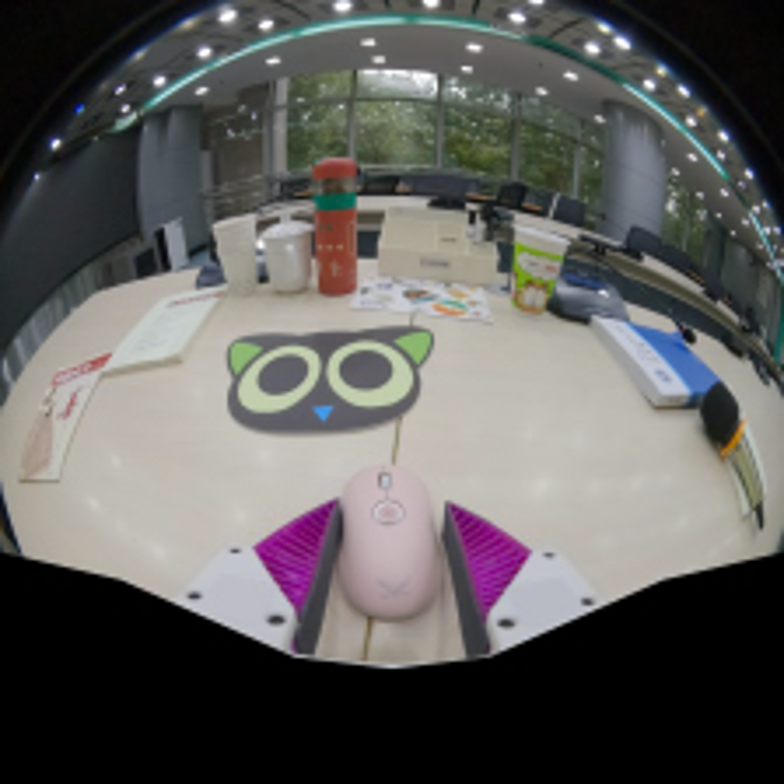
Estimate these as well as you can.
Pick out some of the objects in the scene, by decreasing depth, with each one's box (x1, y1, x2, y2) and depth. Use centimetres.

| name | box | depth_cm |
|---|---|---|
| white cardboard box | [378, 206, 497, 287] | 53.8 |
| colorful sticker sheet | [350, 276, 494, 322] | 46.4 |
| white paper cup | [262, 220, 315, 294] | 40.8 |
| white paper cup | [214, 214, 259, 298] | 40.4 |
| white paper booklet | [105, 287, 224, 374] | 37.4 |
| red bottle | [312, 158, 357, 294] | 35.3 |
| cat face mouse pad | [228, 326, 434, 434] | 29.9 |

